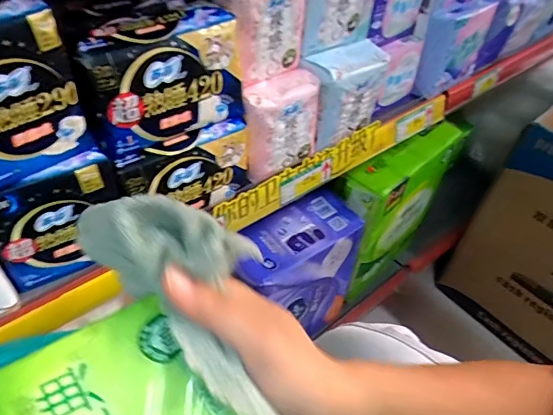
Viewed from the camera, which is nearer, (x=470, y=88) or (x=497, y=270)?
(x=470, y=88)

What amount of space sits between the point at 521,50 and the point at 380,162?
362mm

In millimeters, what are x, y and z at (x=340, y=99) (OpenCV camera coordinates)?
(75, -126, 487)

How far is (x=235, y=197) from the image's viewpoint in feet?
1.522

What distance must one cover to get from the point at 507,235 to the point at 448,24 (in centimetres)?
46.1

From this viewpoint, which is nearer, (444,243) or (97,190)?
(97,190)

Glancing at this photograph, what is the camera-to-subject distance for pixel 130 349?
199 mm

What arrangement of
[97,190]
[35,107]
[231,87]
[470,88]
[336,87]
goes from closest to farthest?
[35,107]
[97,190]
[231,87]
[336,87]
[470,88]

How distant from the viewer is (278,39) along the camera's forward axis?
434mm

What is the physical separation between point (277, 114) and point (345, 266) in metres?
0.343

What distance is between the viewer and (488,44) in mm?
659

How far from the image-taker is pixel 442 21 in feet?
1.853

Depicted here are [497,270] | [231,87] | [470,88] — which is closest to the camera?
[231,87]

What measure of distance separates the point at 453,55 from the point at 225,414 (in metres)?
0.597

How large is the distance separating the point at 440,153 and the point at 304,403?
59.5cm

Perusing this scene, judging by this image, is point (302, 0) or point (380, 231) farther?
point (380, 231)

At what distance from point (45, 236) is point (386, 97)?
470 mm

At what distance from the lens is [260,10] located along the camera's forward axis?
0.392 metres

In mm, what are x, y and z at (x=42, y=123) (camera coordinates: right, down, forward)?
(-173, -62, 306)

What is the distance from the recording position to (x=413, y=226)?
0.860m

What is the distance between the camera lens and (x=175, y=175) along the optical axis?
0.399 metres

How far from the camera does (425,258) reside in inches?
45.35

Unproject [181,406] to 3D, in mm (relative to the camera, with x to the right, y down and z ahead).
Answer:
(-44, 92, 191)
